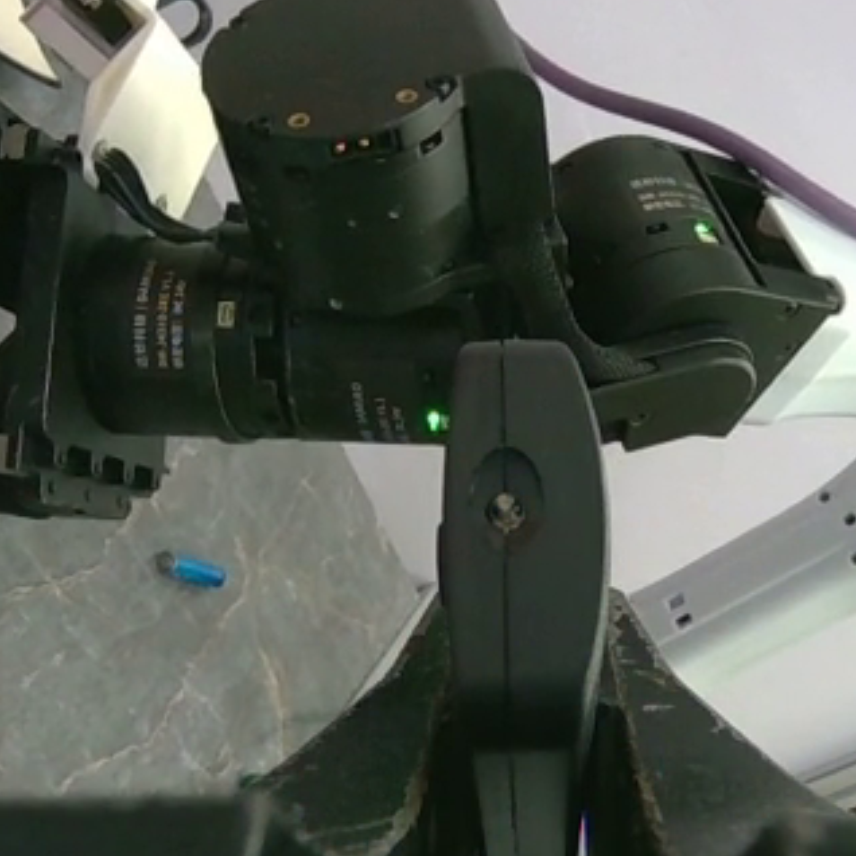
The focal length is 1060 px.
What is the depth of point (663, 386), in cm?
27.3
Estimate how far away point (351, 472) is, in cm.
80.9
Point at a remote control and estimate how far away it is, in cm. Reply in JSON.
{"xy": [523, 555], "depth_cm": 8.6}
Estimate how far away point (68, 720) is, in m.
0.387
